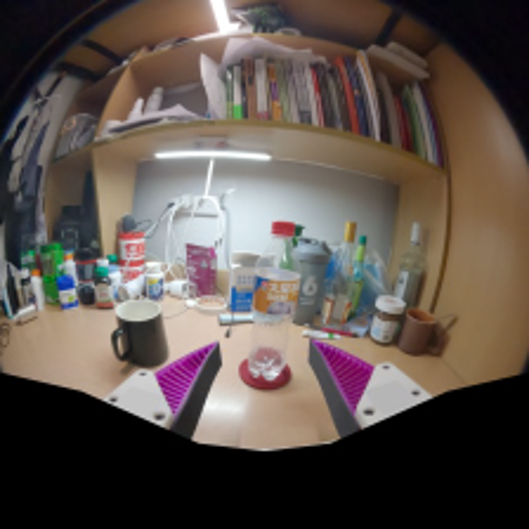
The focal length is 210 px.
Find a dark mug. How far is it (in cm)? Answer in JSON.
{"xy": [140, 329], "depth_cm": 27.5}
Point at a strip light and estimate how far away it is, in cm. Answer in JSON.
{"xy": [234, 154], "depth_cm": 46.7}
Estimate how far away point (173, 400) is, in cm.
7.5
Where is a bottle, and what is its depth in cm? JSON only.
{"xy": [277, 291], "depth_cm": 21.4}
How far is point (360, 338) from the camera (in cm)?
48.0
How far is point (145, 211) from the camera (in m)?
0.776
